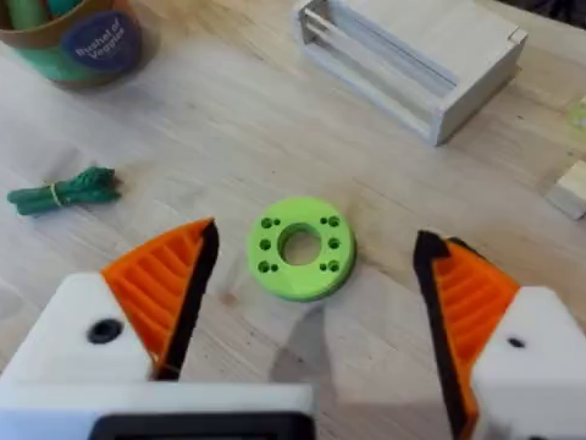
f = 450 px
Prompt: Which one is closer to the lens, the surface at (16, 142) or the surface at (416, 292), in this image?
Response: surface at (416, 292)

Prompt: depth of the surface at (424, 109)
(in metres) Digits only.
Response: 0.403

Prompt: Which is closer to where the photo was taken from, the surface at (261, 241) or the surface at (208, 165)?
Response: surface at (261, 241)

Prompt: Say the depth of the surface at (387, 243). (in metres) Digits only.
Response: 0.376

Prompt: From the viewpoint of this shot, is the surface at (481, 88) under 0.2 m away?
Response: No

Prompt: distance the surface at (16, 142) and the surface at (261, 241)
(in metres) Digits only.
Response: 0.308

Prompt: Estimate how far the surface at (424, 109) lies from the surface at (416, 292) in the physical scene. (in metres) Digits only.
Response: 0.167

